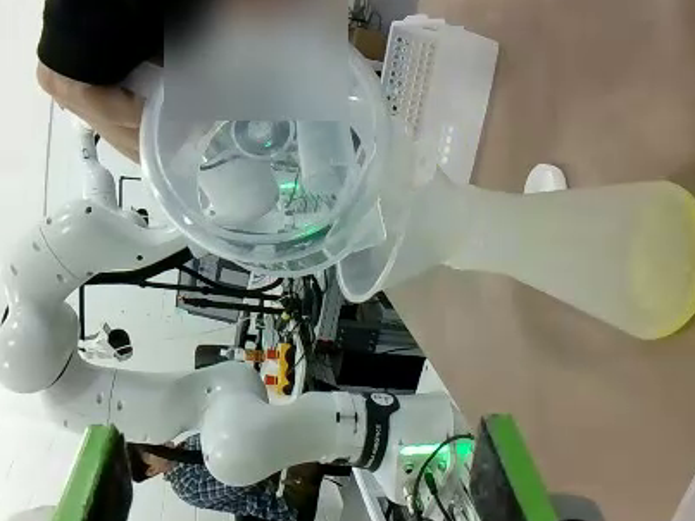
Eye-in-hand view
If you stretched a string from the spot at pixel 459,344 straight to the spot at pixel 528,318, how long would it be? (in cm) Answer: about 14.4 centimeters
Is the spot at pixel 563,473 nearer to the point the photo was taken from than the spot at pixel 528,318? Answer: yes
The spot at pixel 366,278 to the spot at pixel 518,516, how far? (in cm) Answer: about 21.9 centimeters
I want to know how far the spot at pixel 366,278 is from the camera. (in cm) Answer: about 32.0 centimeters
